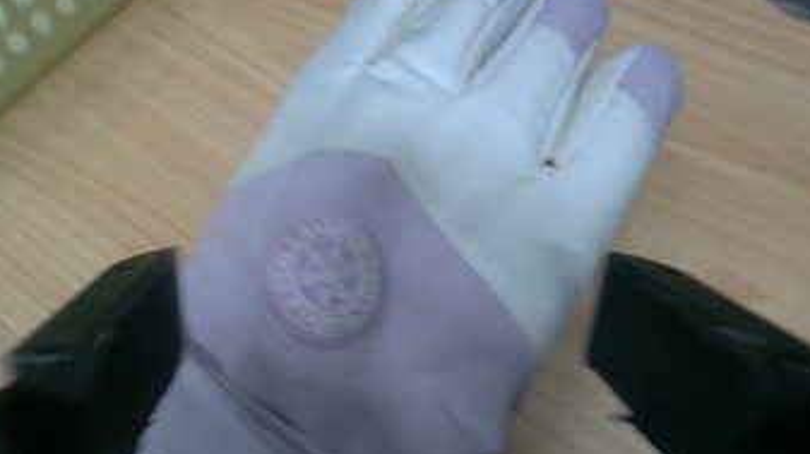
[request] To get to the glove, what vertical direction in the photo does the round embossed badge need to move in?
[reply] up
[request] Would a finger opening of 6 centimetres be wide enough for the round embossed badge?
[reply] yes
